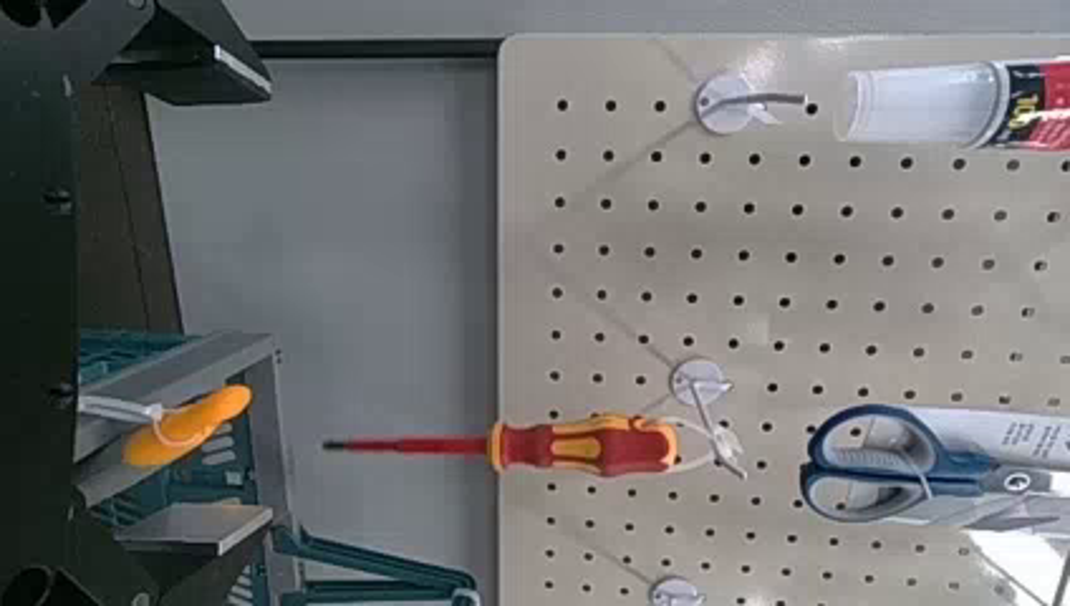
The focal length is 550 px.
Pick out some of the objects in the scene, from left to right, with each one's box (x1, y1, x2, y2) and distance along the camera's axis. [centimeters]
- beige pegboard: [500, 35, 1070, 606], 33.8 cm
- white adhesive hook: [671, 359, 747, 480], 36.0 cm
- white adhesive hook: [694, 73, 808, 134], 31.2 cm
- blue handled scissors: [800, 404, 1070, 523], 27.2 cm
- white caulk tube: [835, 61, 1070, 152], 21.3 cm

